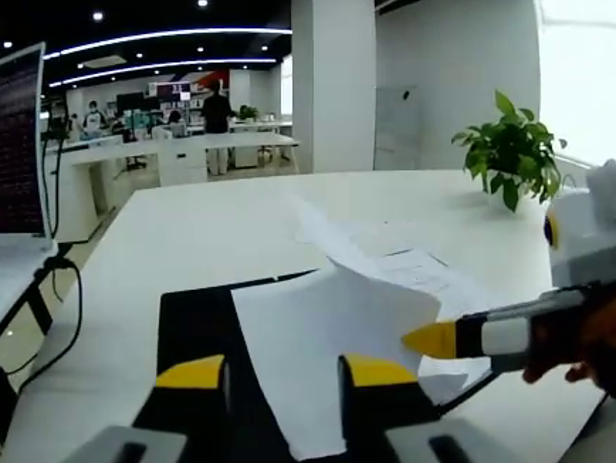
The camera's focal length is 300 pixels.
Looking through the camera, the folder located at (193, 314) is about 384 mm away.
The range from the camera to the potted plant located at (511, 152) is 747 mm.
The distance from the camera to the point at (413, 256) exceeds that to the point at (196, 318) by 166 mm.
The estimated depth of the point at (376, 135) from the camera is 3759 mm.
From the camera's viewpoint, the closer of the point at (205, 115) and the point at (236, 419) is the point at (236, 419).
